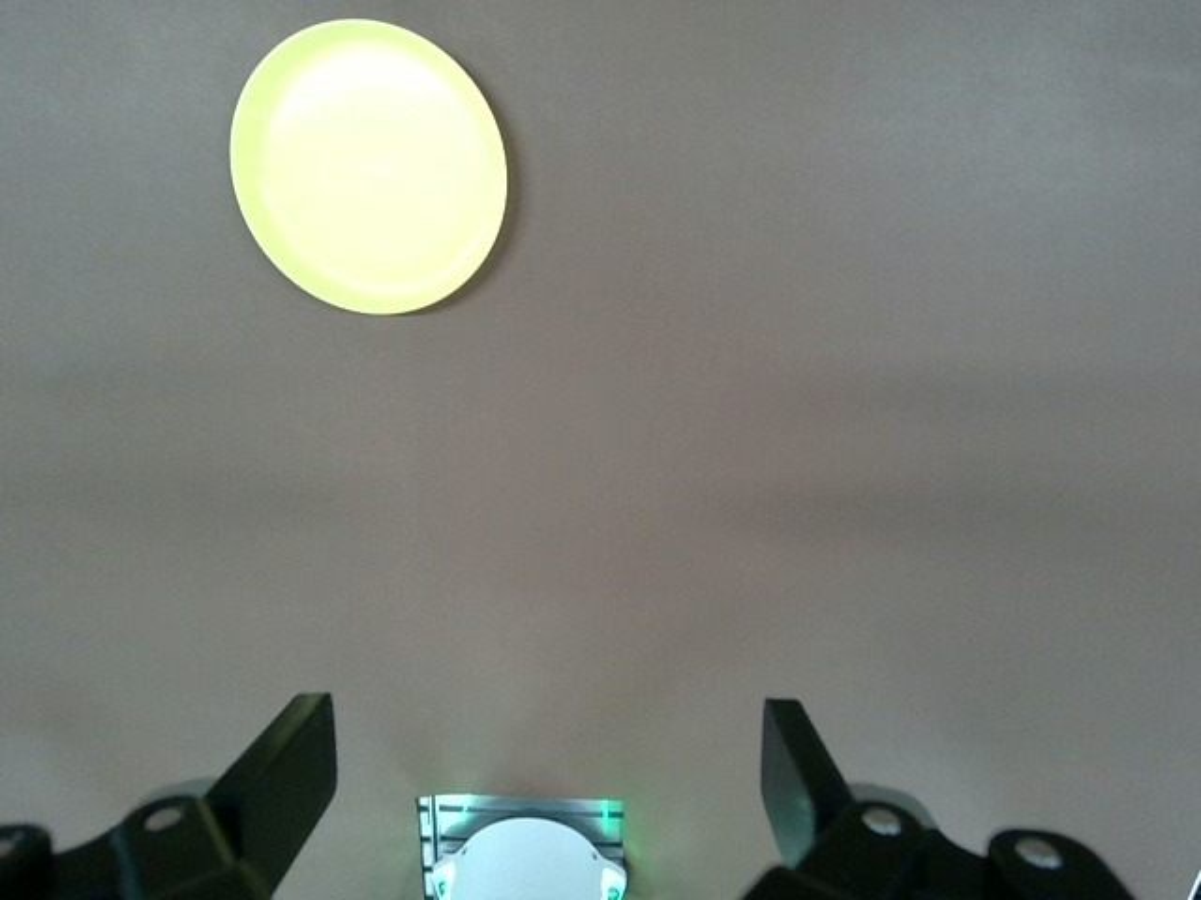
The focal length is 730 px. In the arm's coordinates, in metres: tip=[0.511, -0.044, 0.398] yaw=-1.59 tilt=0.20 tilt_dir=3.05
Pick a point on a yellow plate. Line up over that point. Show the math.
Yellow plate: pixel (368, 169)
Spot straight below the gripper: (592, 367)
Error right in the picture ~ -0.152 m
Error up in the picture ~ 0.141 m
Picture right, in the arm's axes = (cos(yaw), sin(yaw)) = (cos(-1.59), sin(-1.59)) = (-0.019, -1.000)
Picture up, in the arm's axes = (-sin(yaw), cos(yaw)) = (1.000, -0.019)
Move = error right * picture right + error up * picture up = -0.152 * (-0.019, -1.000) + 0.141 * (1.000, -0.019) = (0.144, 0.149) m
Target = tip + move = (0.511, -0.044) + (0.144, 0.149) = (0.655, 0.105) m
Length of the move = sqrt(0.144**2 + 0.149**2) = 0.207 m
Lined up before the move (within 0.02 m)? 0.207 >= 0.02, so no
